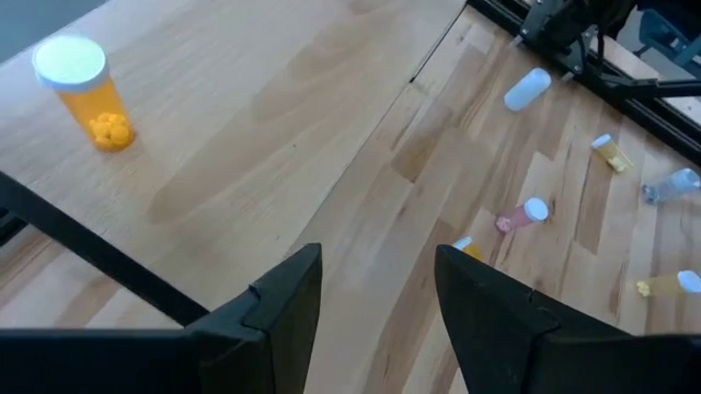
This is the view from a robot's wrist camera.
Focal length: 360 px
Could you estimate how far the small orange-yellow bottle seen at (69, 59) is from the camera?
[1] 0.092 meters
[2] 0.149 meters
2
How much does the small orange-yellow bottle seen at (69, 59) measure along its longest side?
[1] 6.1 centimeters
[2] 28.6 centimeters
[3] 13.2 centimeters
1
